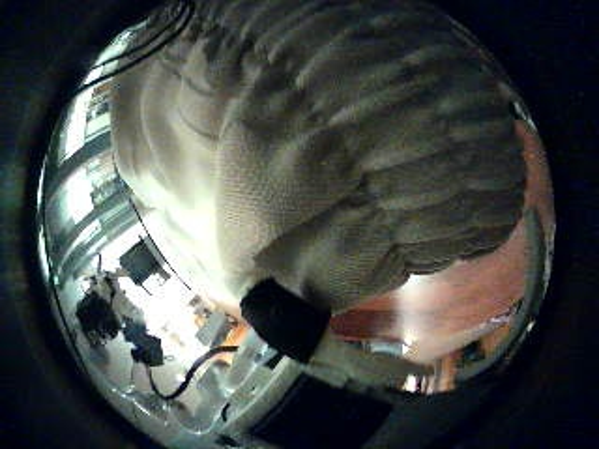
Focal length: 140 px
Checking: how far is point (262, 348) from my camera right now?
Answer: ~40.1 centimeters
